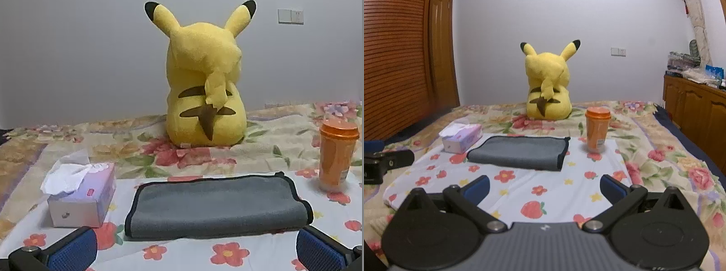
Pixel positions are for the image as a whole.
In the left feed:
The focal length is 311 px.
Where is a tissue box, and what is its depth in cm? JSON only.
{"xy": [82, 197], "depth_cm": 47.8}
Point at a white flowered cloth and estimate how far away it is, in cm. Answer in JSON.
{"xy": [195, 269], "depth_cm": 40.4}
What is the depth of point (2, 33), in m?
1.586
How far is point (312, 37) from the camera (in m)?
1.799
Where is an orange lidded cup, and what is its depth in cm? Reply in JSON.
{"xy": [336, 156], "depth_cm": 55.8}
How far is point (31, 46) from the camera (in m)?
1.649
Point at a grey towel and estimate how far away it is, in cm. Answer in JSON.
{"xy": [217, 207], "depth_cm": 52.9}
